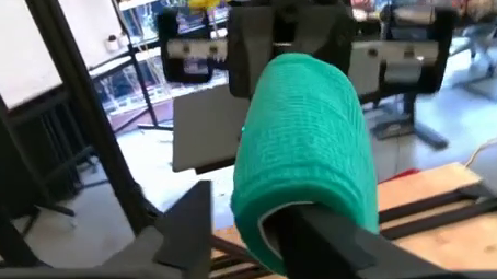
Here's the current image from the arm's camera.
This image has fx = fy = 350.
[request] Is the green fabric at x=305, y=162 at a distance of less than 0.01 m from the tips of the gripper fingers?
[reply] Nope.
